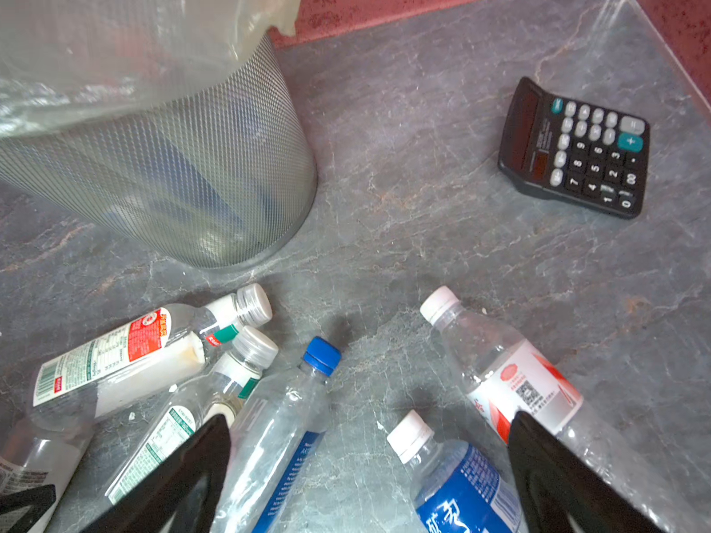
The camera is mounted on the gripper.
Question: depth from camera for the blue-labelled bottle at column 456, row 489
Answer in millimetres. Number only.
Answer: 193

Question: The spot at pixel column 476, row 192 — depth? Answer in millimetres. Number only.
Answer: 329

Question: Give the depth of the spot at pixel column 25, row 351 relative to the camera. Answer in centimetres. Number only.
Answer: 38

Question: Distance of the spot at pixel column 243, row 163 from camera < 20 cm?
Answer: no

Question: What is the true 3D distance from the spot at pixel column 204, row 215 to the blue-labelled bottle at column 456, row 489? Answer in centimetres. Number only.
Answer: 27

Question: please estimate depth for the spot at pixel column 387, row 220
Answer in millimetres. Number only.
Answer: 339

